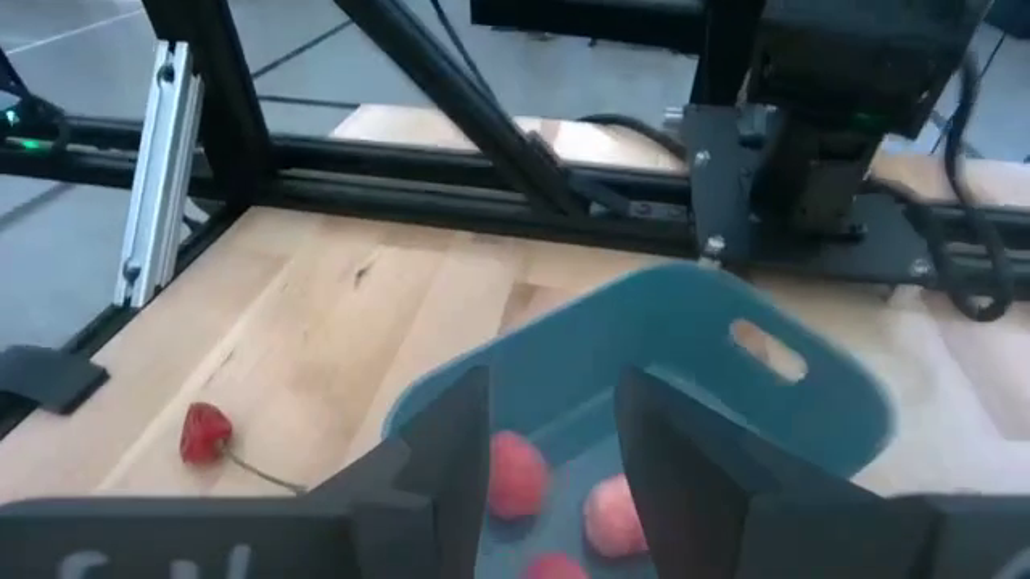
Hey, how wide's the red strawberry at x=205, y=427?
The red strawberry at x=205, y=427 is roughly 0.019 m across.
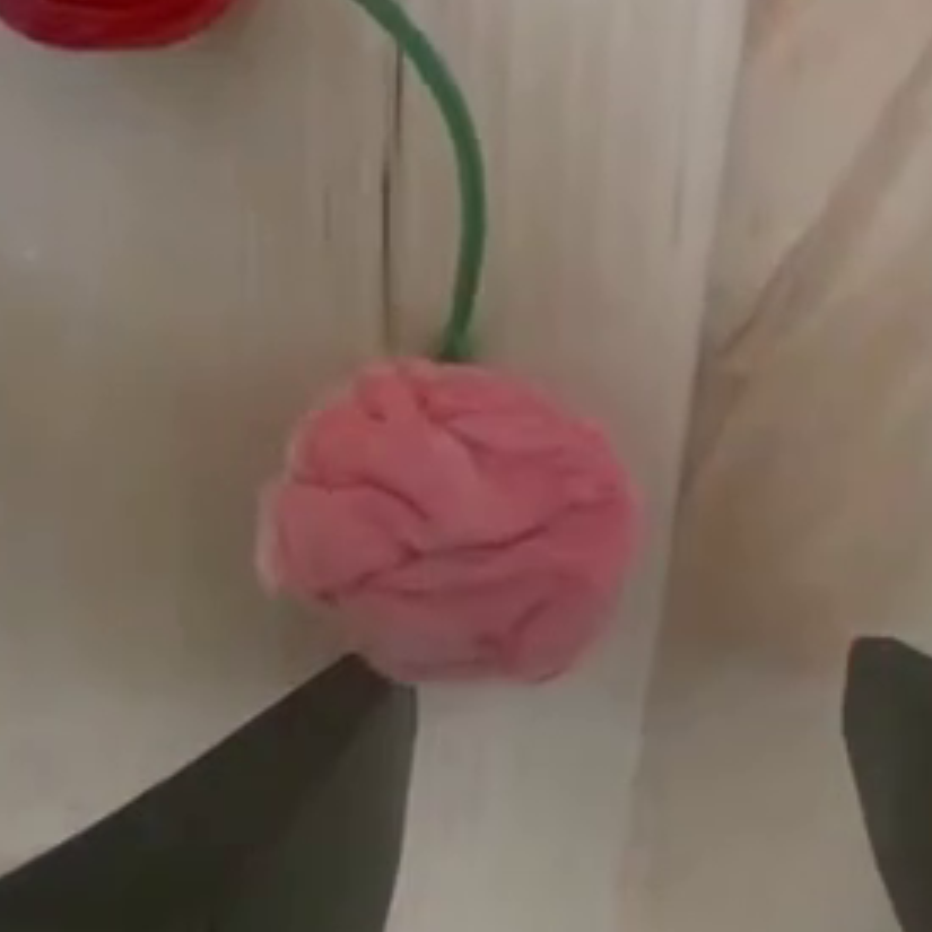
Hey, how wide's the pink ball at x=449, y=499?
The pink ball at x=449, y=499 is roughly 0.030 m across.
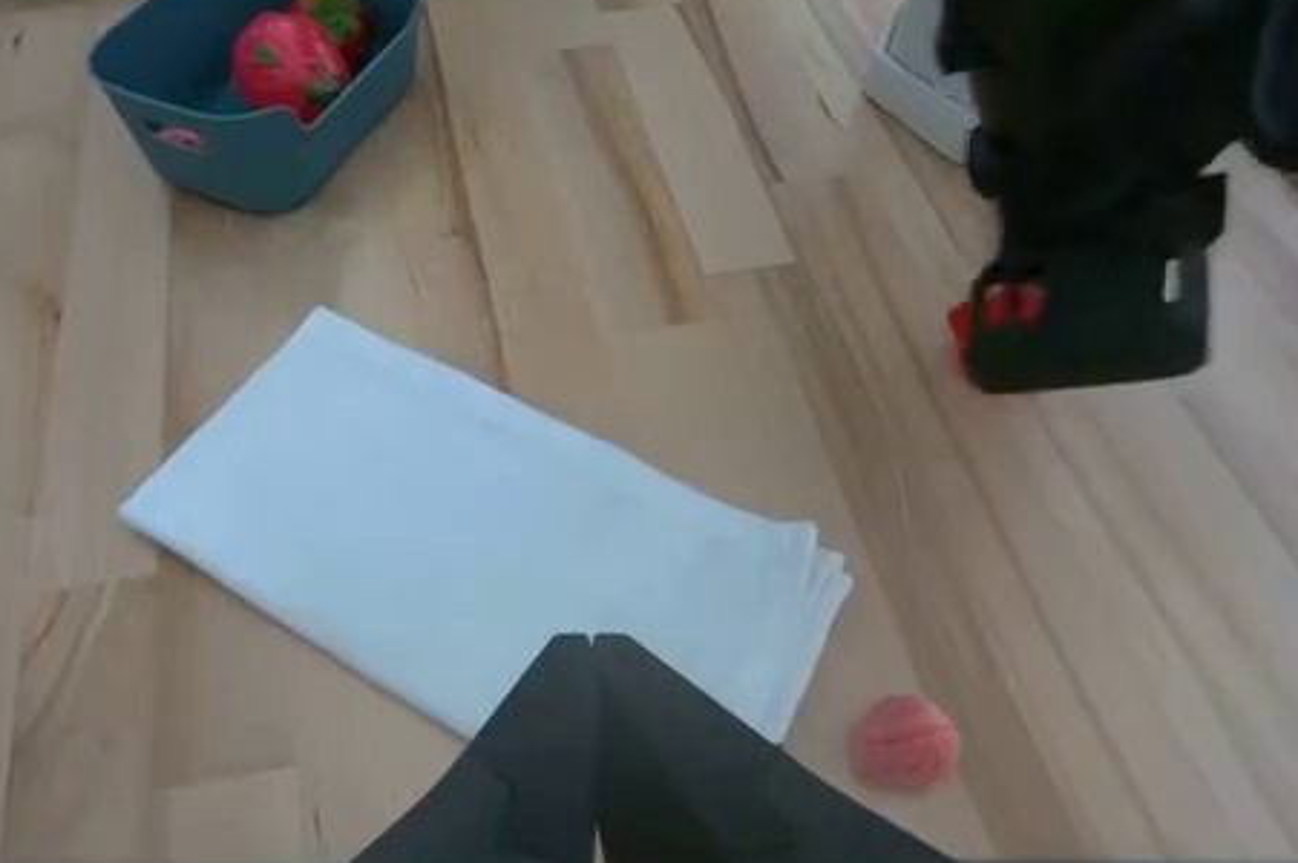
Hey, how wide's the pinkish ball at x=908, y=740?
The pinkish ball at x=908, y=740 is roughly 0.031 m across.
